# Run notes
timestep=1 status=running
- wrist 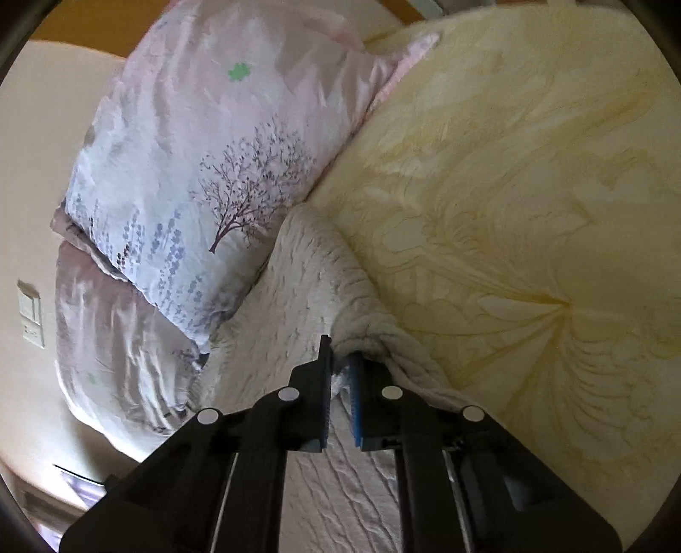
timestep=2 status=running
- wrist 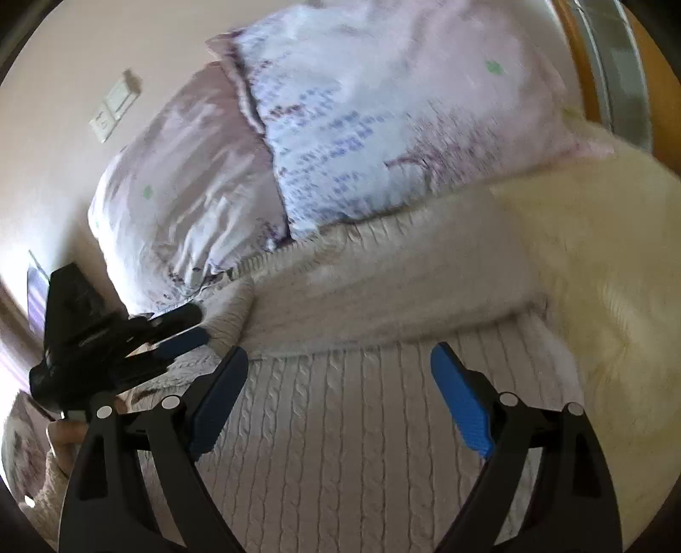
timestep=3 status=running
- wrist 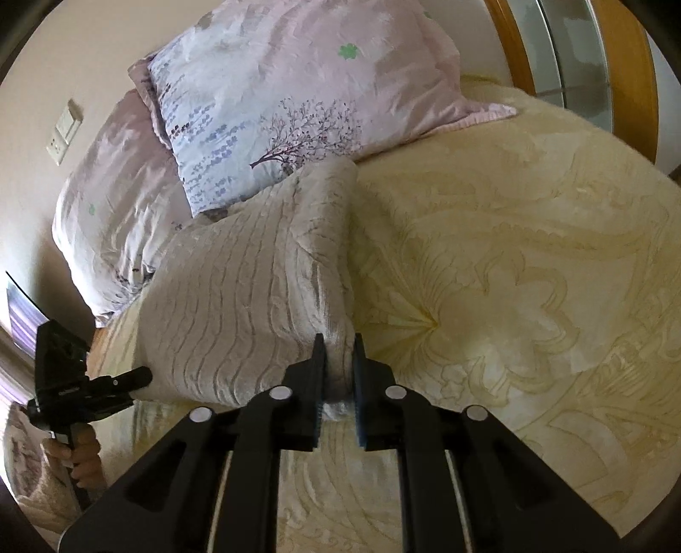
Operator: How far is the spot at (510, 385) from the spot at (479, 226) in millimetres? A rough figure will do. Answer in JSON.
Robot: {"estimate_mm": 109}
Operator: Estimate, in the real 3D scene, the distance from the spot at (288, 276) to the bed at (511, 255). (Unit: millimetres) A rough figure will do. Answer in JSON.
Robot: {"estimate_mm": 134}
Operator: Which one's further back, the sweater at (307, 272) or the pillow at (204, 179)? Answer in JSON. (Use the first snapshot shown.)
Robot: {"estimate": "pillow"}
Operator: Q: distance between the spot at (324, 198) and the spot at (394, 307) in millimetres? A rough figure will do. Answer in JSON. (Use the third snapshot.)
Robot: {"estimate_mm": 83}
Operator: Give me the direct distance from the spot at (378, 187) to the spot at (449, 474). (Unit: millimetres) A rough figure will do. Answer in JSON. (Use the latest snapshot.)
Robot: {"estimate_mm": 245}
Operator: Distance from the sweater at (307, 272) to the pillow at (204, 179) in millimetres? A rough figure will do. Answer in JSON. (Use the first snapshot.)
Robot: {"estimate_mm": 146}
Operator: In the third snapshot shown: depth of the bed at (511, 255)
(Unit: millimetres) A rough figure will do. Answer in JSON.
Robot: {"estimate_mm": 135}
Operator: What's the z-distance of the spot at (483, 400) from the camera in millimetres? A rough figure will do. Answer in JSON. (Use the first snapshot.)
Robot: {"estimate_mm": 78}
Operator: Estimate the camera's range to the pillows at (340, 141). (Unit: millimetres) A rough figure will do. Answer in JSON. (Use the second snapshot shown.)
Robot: {"estimate_mm": 274}
